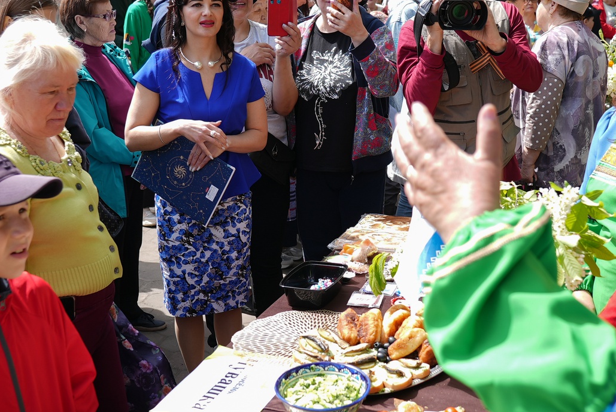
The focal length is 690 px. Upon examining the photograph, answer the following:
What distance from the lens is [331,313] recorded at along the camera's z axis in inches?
104

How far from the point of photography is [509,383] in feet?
2.74

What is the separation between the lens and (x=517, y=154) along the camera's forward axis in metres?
4.75

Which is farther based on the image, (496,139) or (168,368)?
(168,368)

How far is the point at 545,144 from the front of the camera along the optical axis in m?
4.60

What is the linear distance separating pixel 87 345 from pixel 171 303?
3.21 feet

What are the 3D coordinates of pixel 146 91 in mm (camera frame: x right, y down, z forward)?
(-803, -570, 3415)

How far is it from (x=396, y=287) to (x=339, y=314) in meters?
0.28

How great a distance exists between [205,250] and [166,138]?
0.59 m

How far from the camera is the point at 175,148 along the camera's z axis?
3398mm

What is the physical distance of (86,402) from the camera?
2059mm

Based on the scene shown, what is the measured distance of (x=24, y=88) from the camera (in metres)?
2.36

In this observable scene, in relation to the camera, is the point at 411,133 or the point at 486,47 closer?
the point at 411,133

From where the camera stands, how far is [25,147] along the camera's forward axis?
7.81 feet

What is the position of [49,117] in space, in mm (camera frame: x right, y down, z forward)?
(-917, -316, 2440)

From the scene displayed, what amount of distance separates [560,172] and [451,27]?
184cm

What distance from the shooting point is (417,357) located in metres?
2.31

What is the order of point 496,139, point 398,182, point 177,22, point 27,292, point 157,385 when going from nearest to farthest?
point 496,139
point 27,292
point 157,385
point 177,22
point 398,182

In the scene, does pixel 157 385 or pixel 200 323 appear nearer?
pixel 157 385

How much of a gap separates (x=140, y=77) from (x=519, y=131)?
2.74 meters

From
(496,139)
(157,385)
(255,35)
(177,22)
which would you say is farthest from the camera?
(255,35)

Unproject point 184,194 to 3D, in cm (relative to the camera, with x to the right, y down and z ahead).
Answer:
(-61, -6, 340)

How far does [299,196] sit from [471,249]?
3.43 metres
